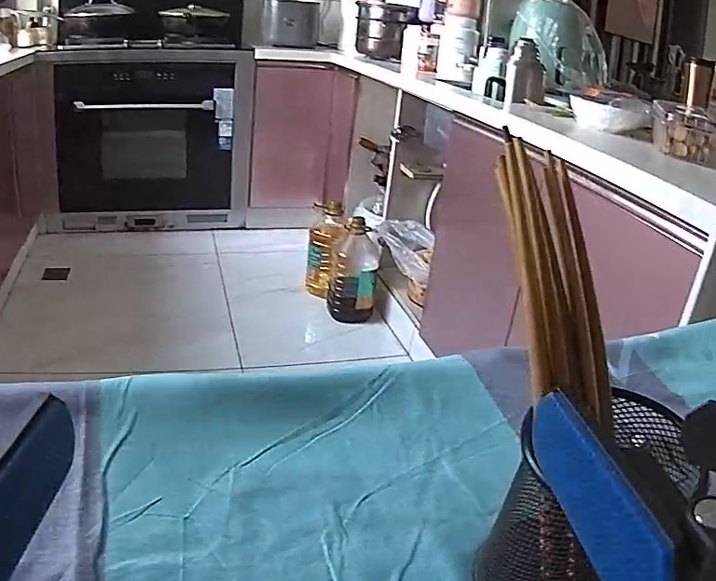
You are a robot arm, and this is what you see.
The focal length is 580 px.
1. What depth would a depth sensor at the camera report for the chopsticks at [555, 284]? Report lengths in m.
Roughly 0.24m
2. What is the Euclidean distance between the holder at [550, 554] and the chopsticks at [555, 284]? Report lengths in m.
Roughly 0.11m
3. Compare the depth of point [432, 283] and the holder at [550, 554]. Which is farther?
Point [432, 283]
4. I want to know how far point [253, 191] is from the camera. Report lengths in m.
Roughly 2.37m
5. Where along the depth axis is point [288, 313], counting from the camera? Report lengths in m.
Roughly 1.87m
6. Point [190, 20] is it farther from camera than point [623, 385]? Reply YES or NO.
YES
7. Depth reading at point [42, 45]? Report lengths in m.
Roughly 1.97m
